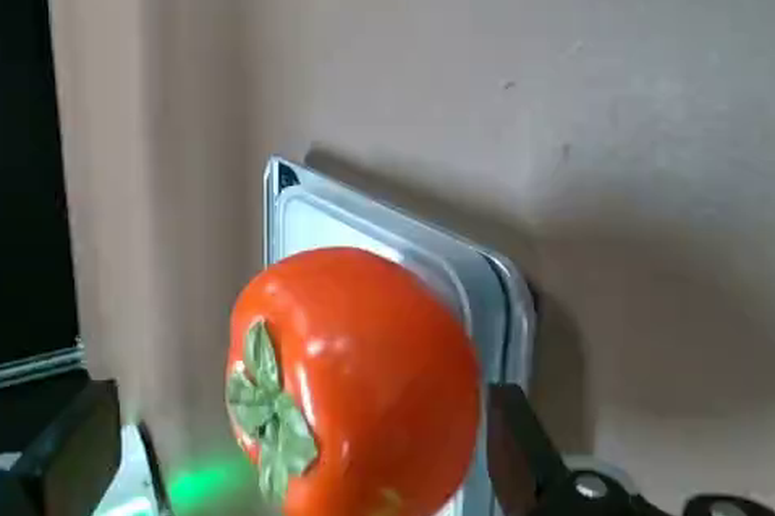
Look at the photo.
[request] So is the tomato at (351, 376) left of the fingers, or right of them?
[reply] right
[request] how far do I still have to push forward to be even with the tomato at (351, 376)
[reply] about 0.010 m
